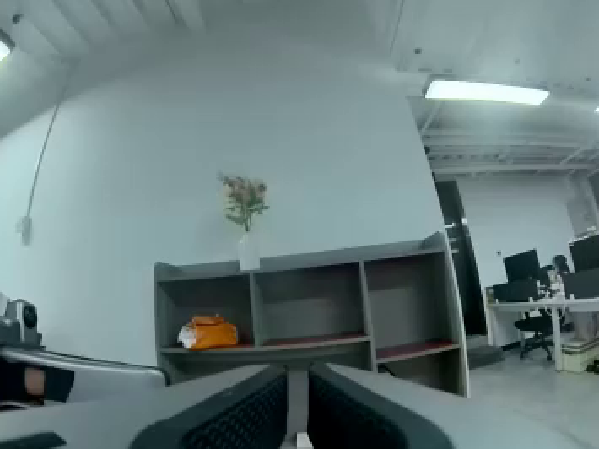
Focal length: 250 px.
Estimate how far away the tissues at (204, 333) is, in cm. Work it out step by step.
True span ≈ 16.7 cm
Opposite edges: (179, 333), (237, 333)
Span in the image = 237 - 179 = 58 px
Distance = focal length * true span / span in the image = 250 * 16.7 / 58 = 72.0 cm
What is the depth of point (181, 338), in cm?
66.2
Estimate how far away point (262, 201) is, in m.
0.76
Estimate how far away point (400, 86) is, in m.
0.99
